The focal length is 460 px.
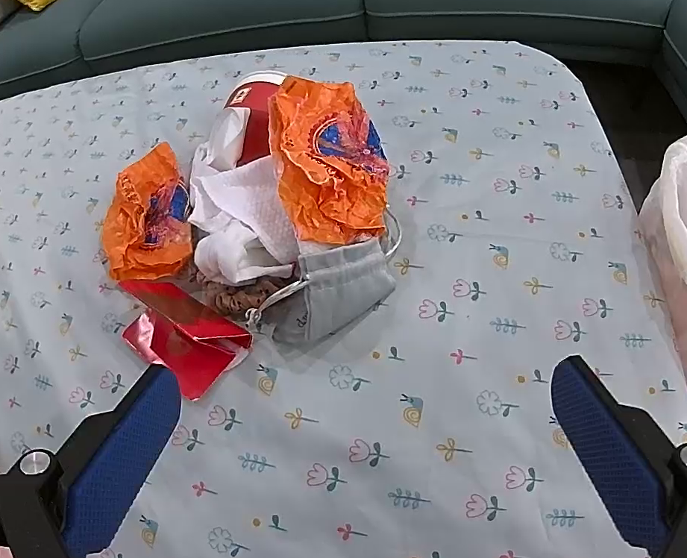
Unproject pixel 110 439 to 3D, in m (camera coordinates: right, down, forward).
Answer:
(-0.048, 0.034, 0.083)

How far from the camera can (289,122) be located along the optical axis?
0.311m

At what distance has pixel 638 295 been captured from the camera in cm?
29.6

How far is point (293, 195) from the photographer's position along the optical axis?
296mm

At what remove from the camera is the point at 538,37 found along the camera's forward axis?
0.811 m

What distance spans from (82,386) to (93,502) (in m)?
0.290

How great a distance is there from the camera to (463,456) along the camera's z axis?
0.262m

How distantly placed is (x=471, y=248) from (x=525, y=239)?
0.044 meters

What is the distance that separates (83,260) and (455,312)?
1.076ft

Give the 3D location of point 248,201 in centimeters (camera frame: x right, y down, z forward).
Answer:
(-6.7, -5.3, 31.5)

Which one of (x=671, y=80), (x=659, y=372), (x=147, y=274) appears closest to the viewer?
(x=659, y=372)

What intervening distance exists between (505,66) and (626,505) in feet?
1.640

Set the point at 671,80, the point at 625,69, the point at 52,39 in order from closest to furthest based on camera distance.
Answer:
the point at 671,80 < the point at 52,39 < the point at 625,69

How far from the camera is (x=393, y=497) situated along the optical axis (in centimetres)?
25.4

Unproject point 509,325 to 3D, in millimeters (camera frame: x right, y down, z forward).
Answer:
(114, 34, 303)

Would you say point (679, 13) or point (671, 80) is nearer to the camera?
point (679, 13)

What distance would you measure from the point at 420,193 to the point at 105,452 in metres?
0.331

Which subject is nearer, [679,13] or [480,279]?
[480,279]

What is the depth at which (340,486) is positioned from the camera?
0.859ft

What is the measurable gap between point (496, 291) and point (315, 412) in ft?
0.497

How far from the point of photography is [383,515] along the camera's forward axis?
0.249 m

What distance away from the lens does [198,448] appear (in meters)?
0.282

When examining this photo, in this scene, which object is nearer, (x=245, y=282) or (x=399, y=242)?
(x=245, y=282)
